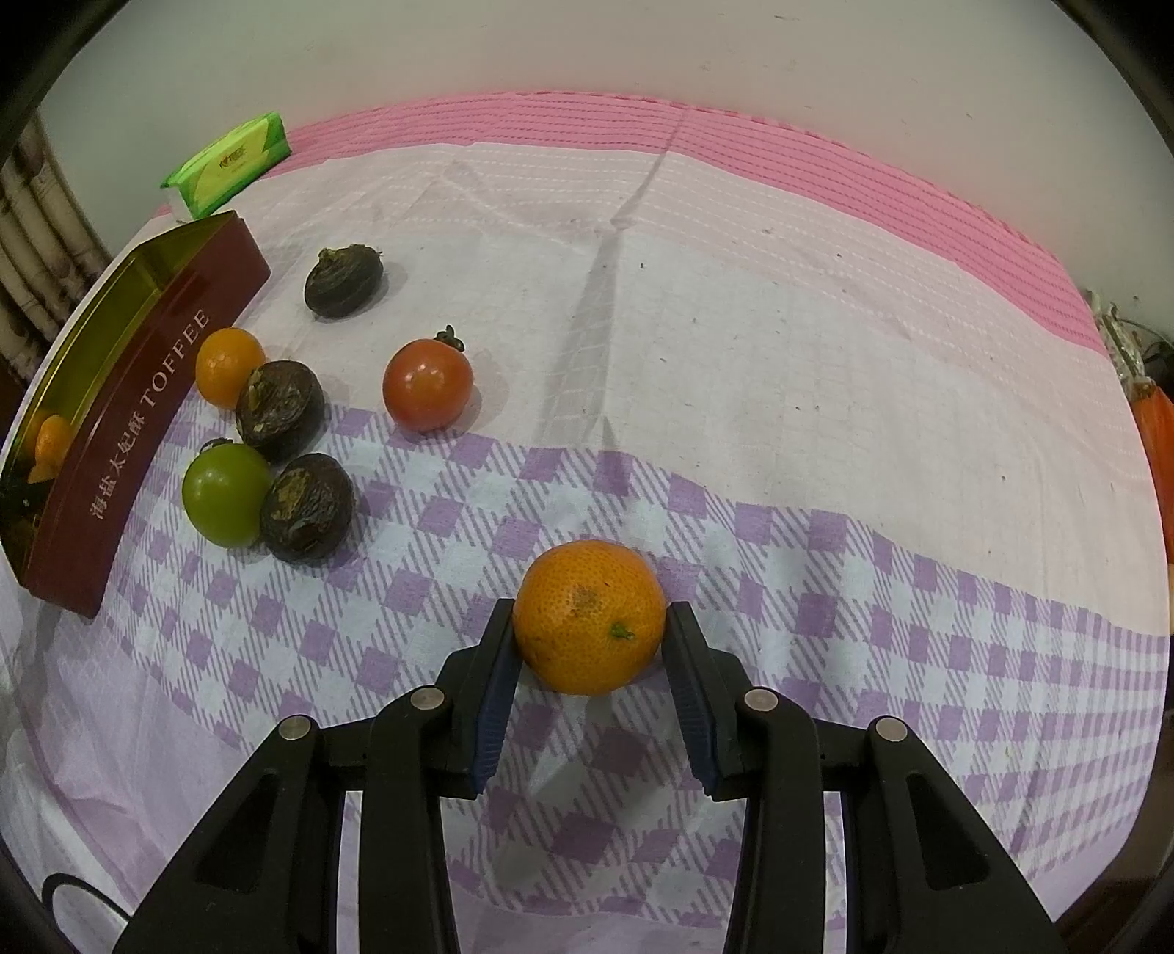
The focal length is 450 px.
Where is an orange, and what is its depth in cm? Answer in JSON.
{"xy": [588, 607], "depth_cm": 9.8}
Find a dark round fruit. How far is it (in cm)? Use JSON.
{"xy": [307, 508], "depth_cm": 11.8}
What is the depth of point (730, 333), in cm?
17.2
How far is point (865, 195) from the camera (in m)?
0.244
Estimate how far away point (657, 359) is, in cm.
16.4
